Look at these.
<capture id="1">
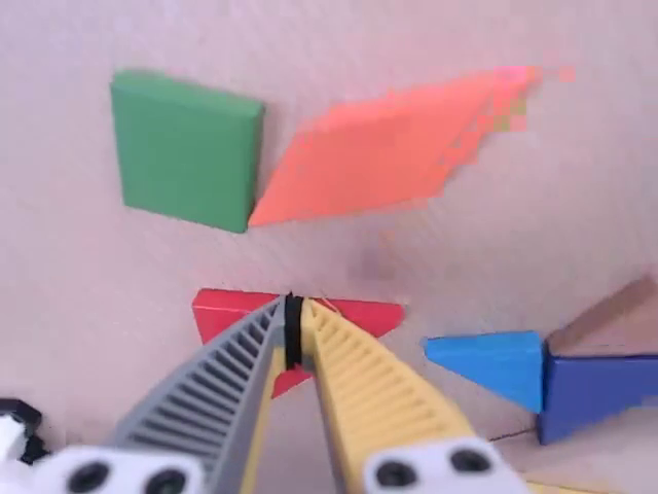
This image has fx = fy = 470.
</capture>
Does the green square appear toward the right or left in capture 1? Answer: Left.
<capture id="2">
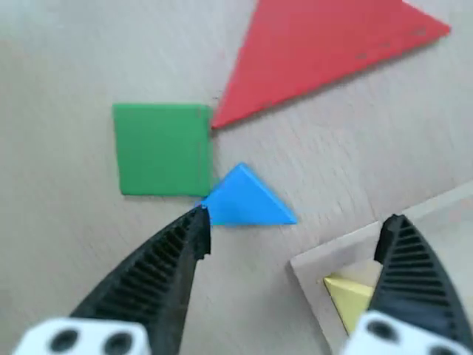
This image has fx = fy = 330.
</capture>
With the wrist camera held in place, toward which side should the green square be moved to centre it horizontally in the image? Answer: Right.
